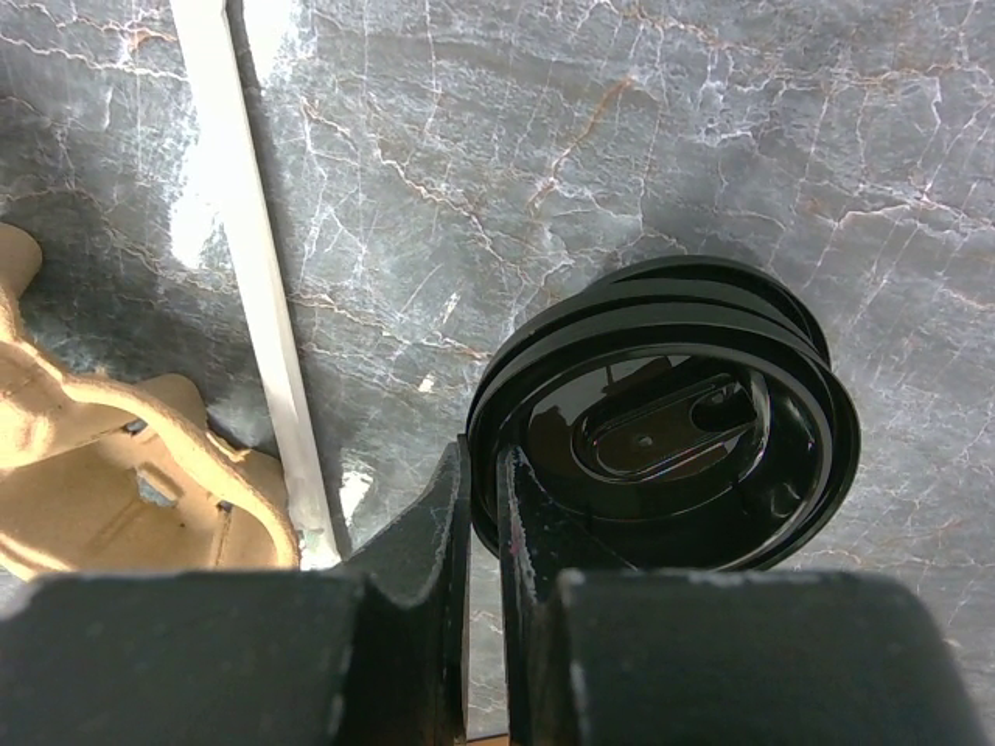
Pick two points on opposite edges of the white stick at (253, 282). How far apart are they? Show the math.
Real span ≈ 1.3 cm
Edges: (239, 285), (280, 277)
Apparent span = √((280 - 239)² + (285 - 277)²) = 42 px
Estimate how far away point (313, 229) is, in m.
0.19
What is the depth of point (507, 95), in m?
0.17
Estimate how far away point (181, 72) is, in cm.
17.0
